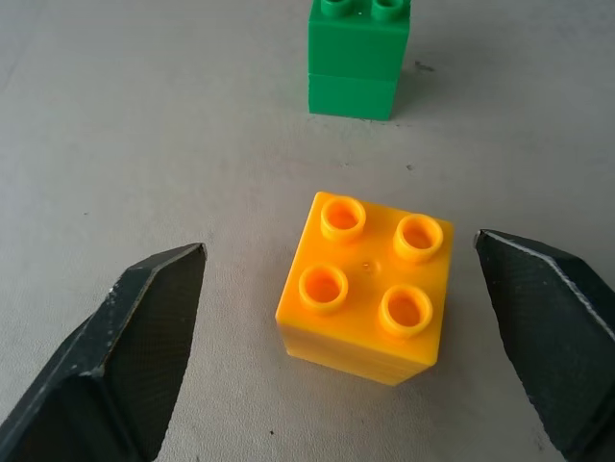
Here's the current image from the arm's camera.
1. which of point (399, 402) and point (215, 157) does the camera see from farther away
That would be point (215, 157).
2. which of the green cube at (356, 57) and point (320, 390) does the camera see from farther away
That would be the green cube at (356, 57).
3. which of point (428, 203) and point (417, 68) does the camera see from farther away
That would be point (417, 68).
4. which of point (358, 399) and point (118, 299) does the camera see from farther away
That would be point (358, 399).
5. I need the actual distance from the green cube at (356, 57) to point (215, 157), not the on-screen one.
Close to 0.063 m.
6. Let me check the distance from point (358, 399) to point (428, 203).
About 0.070 m apart.
